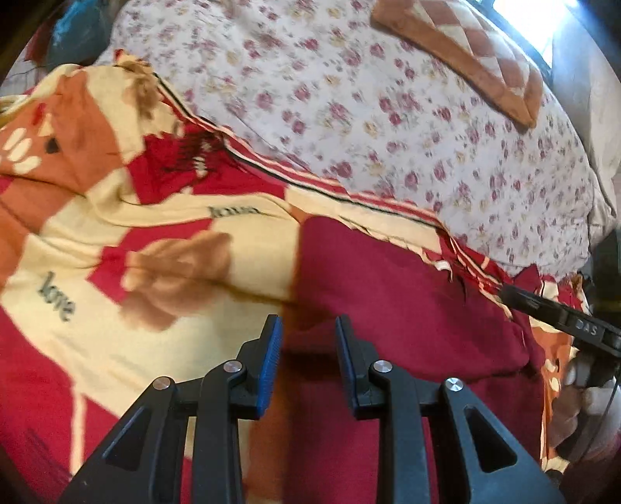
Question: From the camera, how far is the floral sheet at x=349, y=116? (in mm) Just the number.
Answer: 311

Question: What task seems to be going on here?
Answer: Robot grippers seem to be handling or folding a piece of clothing on a bed.

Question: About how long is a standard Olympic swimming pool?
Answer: A standard Olympic swimming pool is 50 metres long.

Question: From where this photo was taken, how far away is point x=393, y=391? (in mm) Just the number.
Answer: 64

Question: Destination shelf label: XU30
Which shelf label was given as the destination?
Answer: XU30

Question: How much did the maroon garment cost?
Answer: Can't tell from the photo.

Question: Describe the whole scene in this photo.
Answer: Two dark gripper fingers reach toward a maroon garment lying on a red, orange and cream blanket printed with words. Behind it is a pale fabric with small flowers, with a brown and cream checked piece on top. At the right edge, another dark gripper-like device is partly in view.

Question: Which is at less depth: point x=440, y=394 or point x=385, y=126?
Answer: point x=440, y=394

